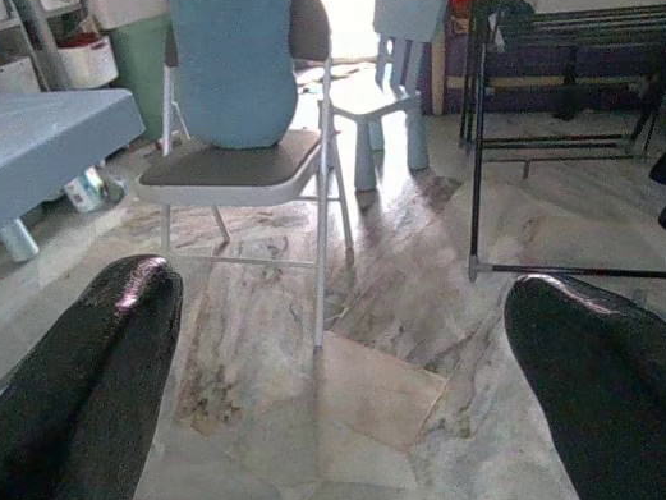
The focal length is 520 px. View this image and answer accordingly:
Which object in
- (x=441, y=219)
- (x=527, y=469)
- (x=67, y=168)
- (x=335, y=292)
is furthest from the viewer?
(x=441, y=219)

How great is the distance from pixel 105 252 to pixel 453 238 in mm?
1062

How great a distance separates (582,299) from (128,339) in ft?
0.227

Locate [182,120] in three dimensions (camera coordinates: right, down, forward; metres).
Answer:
(-0.354, -0.303, 1.212)

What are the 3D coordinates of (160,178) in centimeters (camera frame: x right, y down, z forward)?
(-36.3, -15.0, 108.4)

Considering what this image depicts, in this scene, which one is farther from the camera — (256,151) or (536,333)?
(256,151)

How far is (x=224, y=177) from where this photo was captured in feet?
3.460

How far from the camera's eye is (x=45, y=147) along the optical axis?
0.437 m

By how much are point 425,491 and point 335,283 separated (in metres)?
0.614

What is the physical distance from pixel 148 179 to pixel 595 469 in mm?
1112

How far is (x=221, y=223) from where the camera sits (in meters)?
1.553

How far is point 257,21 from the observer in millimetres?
1098

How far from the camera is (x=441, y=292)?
4.299 feet

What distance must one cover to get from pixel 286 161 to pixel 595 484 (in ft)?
3.408

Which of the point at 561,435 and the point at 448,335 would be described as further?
the point at 448,335

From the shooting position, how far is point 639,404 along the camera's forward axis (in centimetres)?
6.8

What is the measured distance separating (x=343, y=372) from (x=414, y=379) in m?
0.152

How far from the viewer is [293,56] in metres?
1.161

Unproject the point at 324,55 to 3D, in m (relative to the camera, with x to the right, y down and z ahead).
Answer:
(-0.020, -0.425, 1.142)

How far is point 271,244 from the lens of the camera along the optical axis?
1.562 m

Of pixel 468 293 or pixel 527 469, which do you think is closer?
pixel 527 469

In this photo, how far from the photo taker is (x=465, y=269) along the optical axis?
137.2cm

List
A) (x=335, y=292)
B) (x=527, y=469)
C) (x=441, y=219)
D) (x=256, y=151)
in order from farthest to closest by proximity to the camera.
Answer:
(x=441, y=219)
(x=335, y=292)
(x=256, y=151)
(x=527, y=469)
